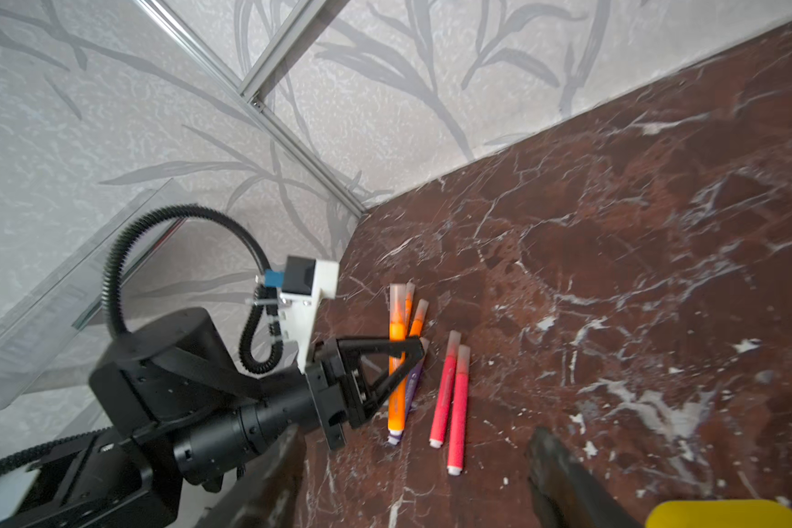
Question: I need to line up with the pen cap @ column 464, row 348. How far sideways? Use mm. Use a full sentence.
Answer: Seen from the wrist camera, the pen cap @ column 464, row 348 is offset from the fingertips by 72 millimeters to the right.

Question: is the orange pen @ column 401, row 327 left of the jaws
Answer: Yep

